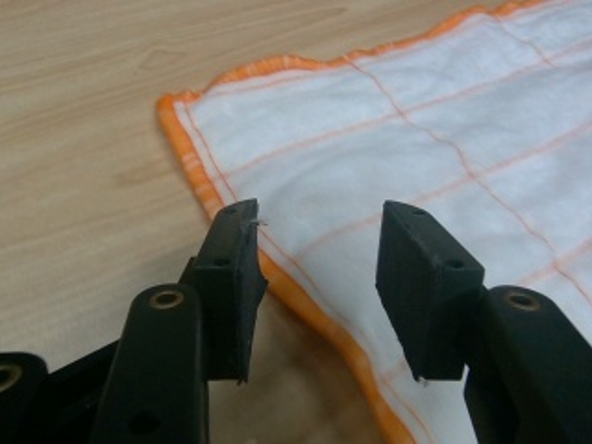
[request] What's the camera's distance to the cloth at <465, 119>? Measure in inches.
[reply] The depth is 7.1 inches.
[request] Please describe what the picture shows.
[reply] The picture shows the two black fingers of an open gripper above a white cloth with orange edging and stitching, which lies on a light surface with a wood grain.
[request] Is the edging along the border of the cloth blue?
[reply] No, the edging along the border of the cloth is orange.
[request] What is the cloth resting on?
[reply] The cloth is resting on a light-coloured surface with a wood grain.
